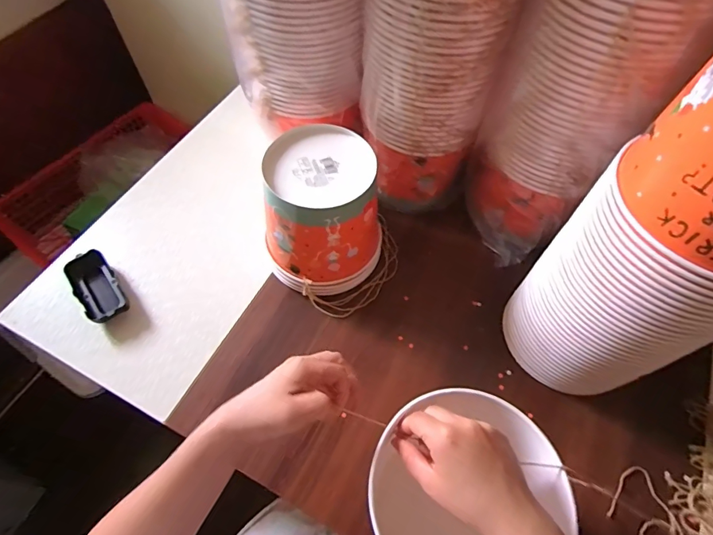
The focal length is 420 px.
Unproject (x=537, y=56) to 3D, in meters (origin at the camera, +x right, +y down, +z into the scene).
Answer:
(0.171, -0.199, 0.404)

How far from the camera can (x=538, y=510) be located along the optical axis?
30.1 centimetres

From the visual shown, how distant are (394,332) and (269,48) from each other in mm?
384

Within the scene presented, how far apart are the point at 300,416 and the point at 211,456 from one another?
9.3cm

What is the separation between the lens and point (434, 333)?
0.554m

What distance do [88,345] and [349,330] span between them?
333 mm

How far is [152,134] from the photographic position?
1.098 metres

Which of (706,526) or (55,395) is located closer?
(706,526)

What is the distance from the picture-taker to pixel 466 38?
1.359ft

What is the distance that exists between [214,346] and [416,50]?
1.368 ft

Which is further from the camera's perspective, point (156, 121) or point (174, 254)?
point (156, 121)

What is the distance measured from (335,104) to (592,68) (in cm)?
30.4

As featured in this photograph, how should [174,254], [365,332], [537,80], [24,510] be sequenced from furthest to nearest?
[24,510], [174,254], [365,332], [537,80]

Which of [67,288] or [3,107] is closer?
[67,288]

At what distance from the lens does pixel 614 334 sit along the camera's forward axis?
16.28 inches

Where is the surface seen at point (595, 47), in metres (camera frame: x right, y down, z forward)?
(0.206, -0.190, 0.370)

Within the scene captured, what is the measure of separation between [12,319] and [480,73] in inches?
25.65

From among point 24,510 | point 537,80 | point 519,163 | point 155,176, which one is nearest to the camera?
point 537,80

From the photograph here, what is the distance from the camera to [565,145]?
0.443 meters

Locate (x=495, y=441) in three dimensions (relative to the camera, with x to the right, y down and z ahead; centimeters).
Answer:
(10.7, 13.4, 32.8)

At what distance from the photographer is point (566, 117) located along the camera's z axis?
0.417 m

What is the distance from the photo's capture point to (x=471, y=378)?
52.1cm

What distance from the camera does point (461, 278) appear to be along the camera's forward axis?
1.942ft
